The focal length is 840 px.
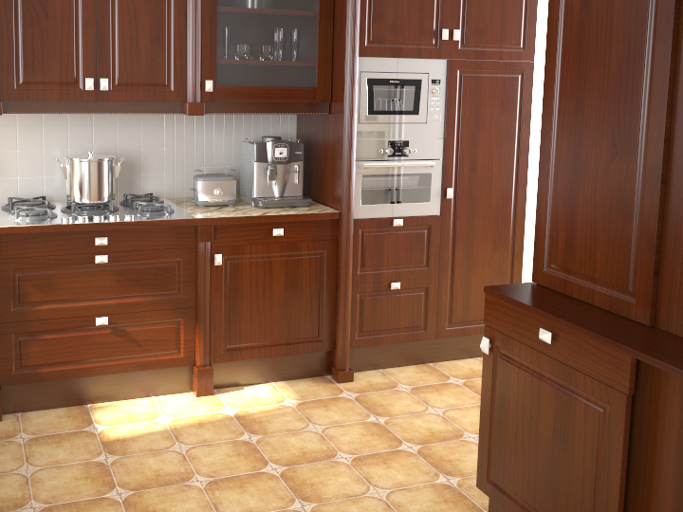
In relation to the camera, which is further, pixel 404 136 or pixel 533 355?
pixel 404 136

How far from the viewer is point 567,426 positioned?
7.78ft

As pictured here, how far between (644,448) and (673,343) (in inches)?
10.8

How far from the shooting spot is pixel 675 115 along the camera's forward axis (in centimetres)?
217

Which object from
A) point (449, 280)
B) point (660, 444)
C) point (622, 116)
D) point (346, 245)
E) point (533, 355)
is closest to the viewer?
point (660, 444)

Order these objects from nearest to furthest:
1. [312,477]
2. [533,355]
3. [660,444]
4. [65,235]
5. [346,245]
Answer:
[660,444], [533,355], [312,477], [65,235], [346,245]

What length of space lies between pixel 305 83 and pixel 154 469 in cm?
183

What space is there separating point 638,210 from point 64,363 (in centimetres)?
241

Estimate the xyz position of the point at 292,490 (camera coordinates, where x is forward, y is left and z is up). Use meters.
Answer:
(3.01, 0.17, -0.82)

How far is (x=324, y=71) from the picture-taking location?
12.7ft

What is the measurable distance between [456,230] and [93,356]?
184 centimetres

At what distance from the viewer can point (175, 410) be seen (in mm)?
3641

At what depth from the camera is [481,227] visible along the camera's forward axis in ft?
14.1

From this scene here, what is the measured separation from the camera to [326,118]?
401 cm

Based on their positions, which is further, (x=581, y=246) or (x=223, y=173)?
(x=223, y=173)

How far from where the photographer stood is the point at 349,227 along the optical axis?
3893 mm

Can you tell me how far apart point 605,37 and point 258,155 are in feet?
6.44

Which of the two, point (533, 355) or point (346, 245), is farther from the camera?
point (346, 245)

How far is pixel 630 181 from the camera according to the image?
231cm

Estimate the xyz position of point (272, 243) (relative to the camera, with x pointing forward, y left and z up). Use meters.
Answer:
(3.83, 0.32, 0.06)

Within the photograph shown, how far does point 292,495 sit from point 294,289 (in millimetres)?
1164

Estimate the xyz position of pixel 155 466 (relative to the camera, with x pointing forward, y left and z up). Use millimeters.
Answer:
(3128, 687, -773)

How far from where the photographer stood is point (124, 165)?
405cm
